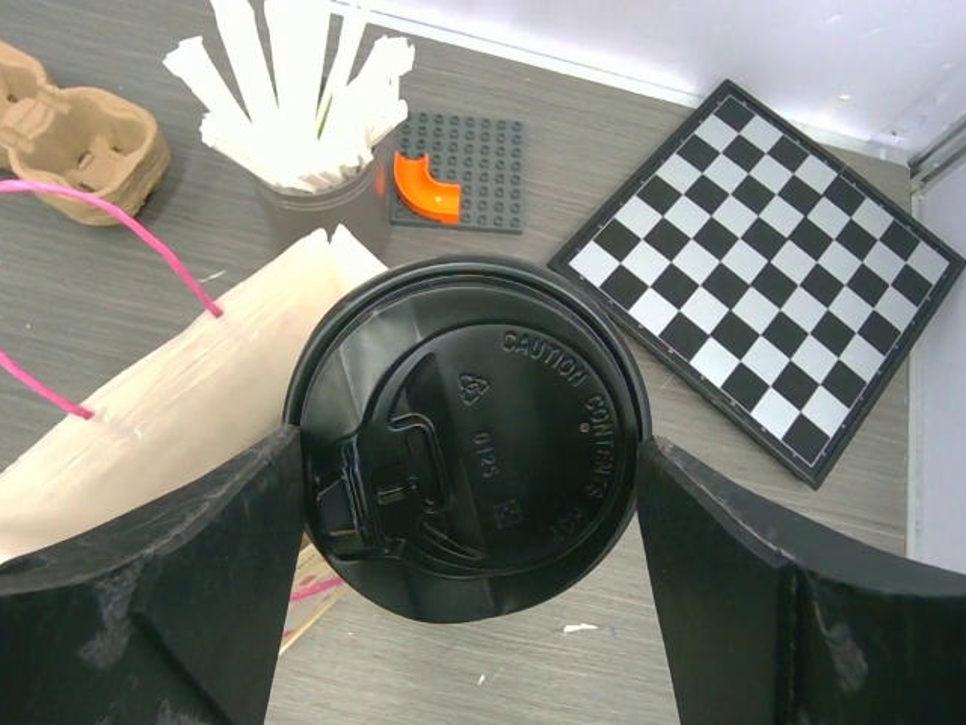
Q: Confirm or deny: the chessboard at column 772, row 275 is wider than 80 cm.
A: No.
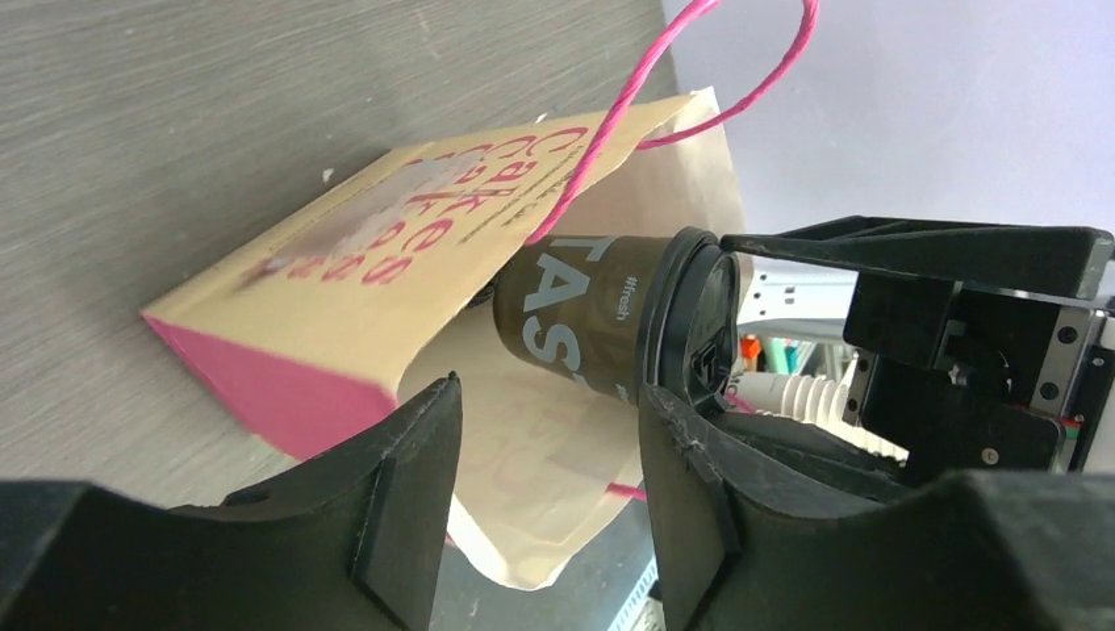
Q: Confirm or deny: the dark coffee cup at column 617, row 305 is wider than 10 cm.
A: No.
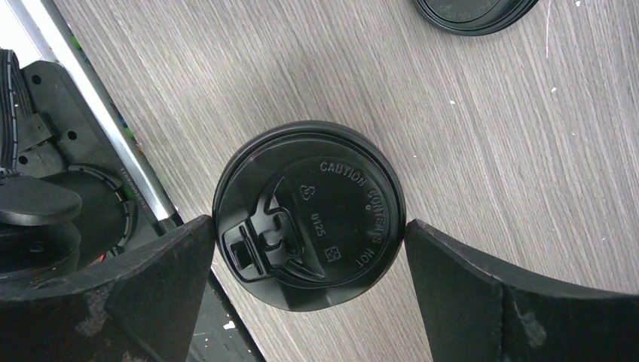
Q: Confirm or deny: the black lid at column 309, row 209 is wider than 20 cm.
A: No.
